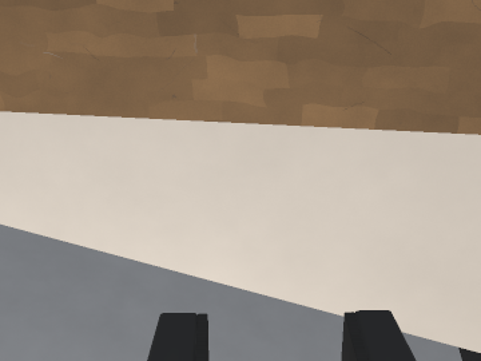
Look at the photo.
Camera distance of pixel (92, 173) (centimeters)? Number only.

42.2

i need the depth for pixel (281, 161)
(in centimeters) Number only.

40.8

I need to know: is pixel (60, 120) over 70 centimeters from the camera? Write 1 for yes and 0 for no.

0

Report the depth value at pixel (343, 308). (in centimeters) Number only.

45.9

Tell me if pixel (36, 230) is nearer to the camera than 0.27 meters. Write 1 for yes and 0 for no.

0

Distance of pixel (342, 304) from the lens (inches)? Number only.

18.0

